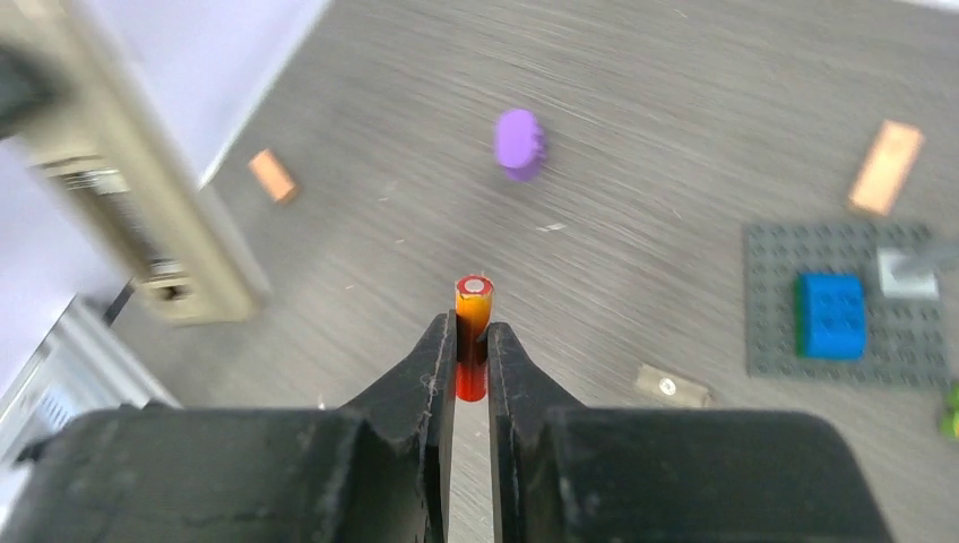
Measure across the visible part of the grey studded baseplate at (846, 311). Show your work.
Physical span ≈ 12.6 cm
Edges: (845, 222), (848, 383)
Span in pixels = √((848 - 845)² + (383 - 222)²) = 161 px
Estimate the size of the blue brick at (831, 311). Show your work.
Physical span ≈ 6.0 cm
Edges: (831, 275), (831, 359)
Span in pixels = 359 - 275 = 84 px
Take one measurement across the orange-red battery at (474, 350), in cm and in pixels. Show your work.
Physical span ≈ 3.6 cm
Edges: (474, 275), (474, 401)
Span in pixels = 401 - 275 = 126 px
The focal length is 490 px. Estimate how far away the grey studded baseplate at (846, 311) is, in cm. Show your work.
Depth = focal length · physical span / span in pixels = 490 · 12.6 / 161 = 38.3 cm
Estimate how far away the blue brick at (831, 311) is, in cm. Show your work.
Depth = focal length · physical span / span in pixels = 490 · 6.0 / 84 = 35.0 cm
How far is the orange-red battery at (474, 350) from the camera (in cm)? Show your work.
Depth = focal length · physical span / span in pixels = 490 · 3.6 / 126 = 14.0 cm
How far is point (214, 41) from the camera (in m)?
0.617
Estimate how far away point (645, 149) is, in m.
0.465
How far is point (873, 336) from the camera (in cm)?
36.3
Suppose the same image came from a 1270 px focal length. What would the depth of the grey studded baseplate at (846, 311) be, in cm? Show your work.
Depth = focal length · physical span / span in pixels = 1270 · 12.6 / 161 = 99.4 cm
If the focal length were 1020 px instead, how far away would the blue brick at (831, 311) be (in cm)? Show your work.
Depth = focal length · physical span / span in pixels = 1020 · 6.0 / 84 = 72.9 cm
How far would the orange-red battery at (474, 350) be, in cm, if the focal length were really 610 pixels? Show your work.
Depth = focal length · physical span / span in pixels = 610 · 3.6 / 126 = 17.4 cm
